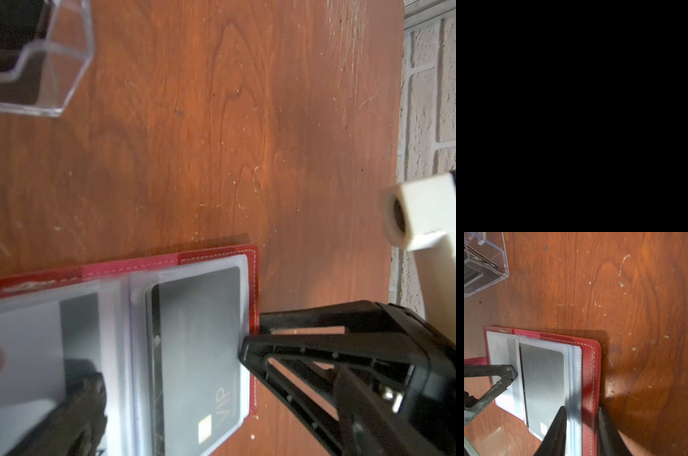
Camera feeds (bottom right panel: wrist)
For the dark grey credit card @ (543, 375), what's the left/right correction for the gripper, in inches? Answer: Just about 1.2in to the left.
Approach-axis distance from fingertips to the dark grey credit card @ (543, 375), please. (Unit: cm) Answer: 2.2cm or so.
